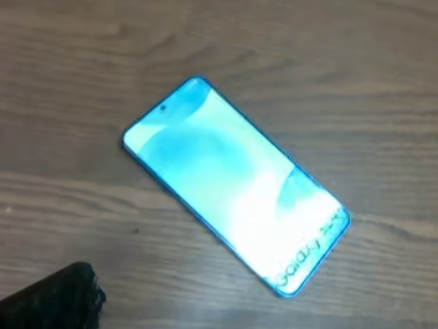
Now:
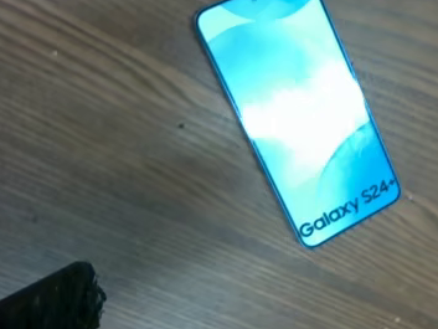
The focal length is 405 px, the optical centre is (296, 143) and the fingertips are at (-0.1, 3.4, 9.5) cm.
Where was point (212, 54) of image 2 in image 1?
[144, 161]
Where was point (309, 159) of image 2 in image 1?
[256, 216]
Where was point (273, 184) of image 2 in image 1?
[236, 251]
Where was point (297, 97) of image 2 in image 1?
[223, 169]
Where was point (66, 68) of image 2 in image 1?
[21, 218]
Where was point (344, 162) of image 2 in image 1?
[289, 207]
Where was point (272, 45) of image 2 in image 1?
[190, 137]
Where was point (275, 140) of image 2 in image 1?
[221, 211]
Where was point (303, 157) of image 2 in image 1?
[250, 216]
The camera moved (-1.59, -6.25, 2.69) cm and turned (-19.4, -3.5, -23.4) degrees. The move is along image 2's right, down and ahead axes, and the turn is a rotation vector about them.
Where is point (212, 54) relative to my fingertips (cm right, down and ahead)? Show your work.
In image 1: (144, 161)
Lens distortion: small
Corrected for the turn = (144, 161) rotated by (19.4, 3.5, 23.4) degrees = (196, -36)
Shift in y = -36 - 54 = -90 px
Pixels from centre = -36 - 143 = -179 px
Depth = (focal length * move down - pixels from centre * move ahead) / shift = (405 * (-6.25) - (-179) * 2.69) / (-90) = (-2531.25 - (-481.51)) / (-90) = -2049.74 / (-90) = 22.8 cm
Right of the camera = (x - centre x) * depth / focal length = (212 - 296) * 22.8 / 405 = -4.7 cm
Down from the camera = (y - centre y) * depth / focal length = (54 - 143) * 22.8 / 405 = -5.0 cm
Offset = (right, down, depth) - fingertips = (-4.7, -5.0, 22.8) - (-0.1, 3.4, 9.5) = (-4.6, -8.4, 13.3) cm
Is that point where the fingertips would close? no
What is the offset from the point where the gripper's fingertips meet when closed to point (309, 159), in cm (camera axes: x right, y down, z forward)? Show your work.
In image 1: (256, 216)
Lens distortion: small
Corrected for the turn = (256, 216) rotated by (19.4, 3.5, 23.4) degrees = (283, 64)
Shift in y = 64 - 159 = -95 px
Pixels from centre = 64 - 143 = -79 px
Depth = (focal length * move down - pixels from centre * move ahead) / shift = (405 * (-6.25) - (-79) * 2.69) / (-95) = (-2531.25 - (-212.51)) / (-95) = -2318.74 / (-95) = 24.4 cm
Right of the camera = (x - centre x) * depth / focal length = (309 - 296) * 24.4 / 405 = 0.8 cm
Down from the camera = (y - centre y) * depth / focal length = (159 - 143) * 24.4 / 405 = 1.0 cm
Offset = (right, down, depth) - fingertips = (0.8, 1.0, 24.4) - (-0.1, 3.4, 9.5) = (0.9, -2.4, 14.9) cm
Is that point where the fingertips would close? no
